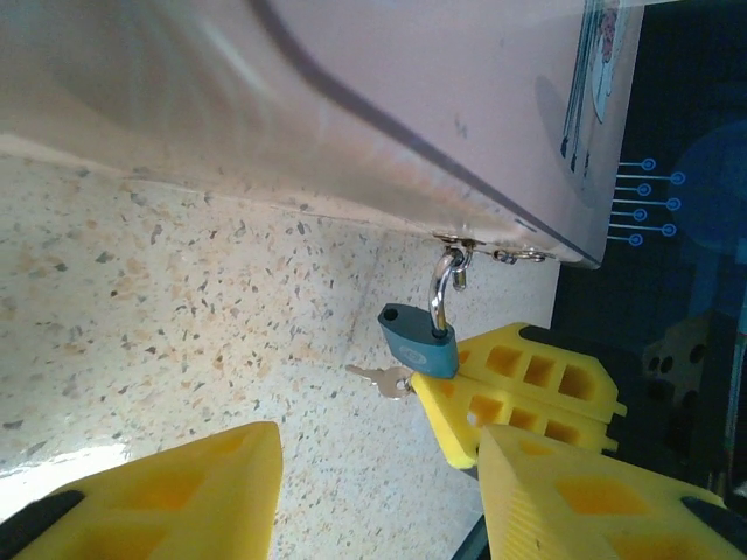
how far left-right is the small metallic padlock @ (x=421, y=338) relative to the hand 1.3 centimetres right, approximately.
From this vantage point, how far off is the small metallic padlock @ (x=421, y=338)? It's roughly 14.0 centimetres from the lens.
